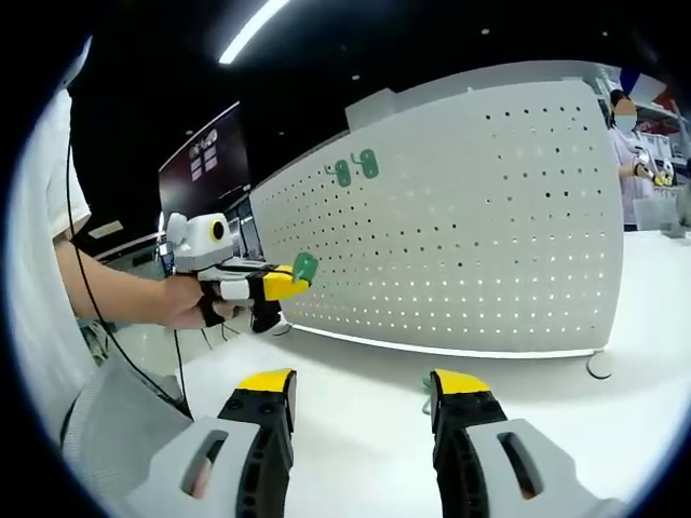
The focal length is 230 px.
In this image, the depth of pixel column 378, row 255 is roughly fourteen inches.
Measured in 3D, the distance from pixel column 355, row 377 to pixel column 553, row 311 is twelve inches.
The actual distance between pixel column 378, row 255 and pixel column 389, row 330 is close to five inches.
Relative to the camera, pixel column 417, row 108 sits at a depth of ten inches.
From pixel column 175, row 187 to pixel column 417, row 108 it is forty inches.
Between pixel column 500, row 319 and pixel column 389, row 330, the one that lies farther from the camera is pixel column 389, row 330.
